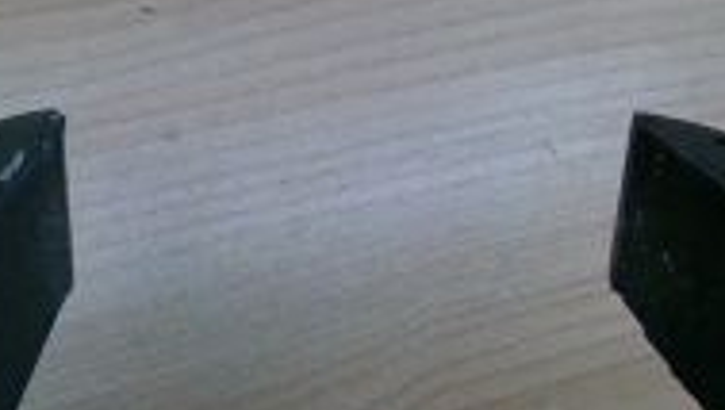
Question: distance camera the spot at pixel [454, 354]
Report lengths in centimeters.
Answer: 15.6

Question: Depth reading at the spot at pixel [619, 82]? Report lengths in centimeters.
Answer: 19.0

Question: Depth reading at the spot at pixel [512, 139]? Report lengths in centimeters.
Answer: 17.8

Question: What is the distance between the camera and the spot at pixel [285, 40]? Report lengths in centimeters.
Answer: 17.6

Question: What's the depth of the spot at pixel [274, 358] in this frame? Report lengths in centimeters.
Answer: 14.8

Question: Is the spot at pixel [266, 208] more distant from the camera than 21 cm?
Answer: No

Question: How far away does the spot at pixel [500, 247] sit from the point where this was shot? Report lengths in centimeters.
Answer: 16.7

